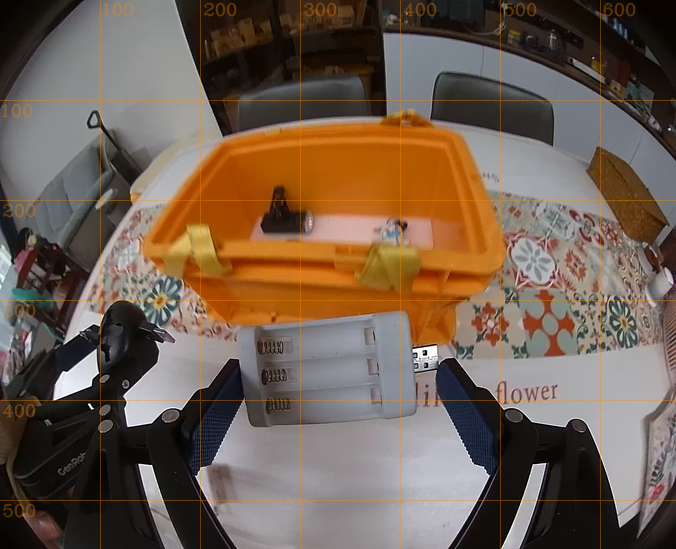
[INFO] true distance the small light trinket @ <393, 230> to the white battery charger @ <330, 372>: 22.9 centimeters
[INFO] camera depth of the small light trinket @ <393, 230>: 30.0 centimeters
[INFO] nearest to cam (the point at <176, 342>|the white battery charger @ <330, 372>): the white battery charger @ <330, 372>
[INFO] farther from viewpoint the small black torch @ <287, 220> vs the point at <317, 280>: the small black torch @ <287, 220>
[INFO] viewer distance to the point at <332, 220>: 35.3 centimeters
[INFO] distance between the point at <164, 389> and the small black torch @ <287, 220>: 28.0 centimeters
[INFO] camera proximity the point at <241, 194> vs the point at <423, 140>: the point at <423, 140>
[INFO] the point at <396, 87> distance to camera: 78.3 centimeters
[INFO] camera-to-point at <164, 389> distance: 26.3 centimeters
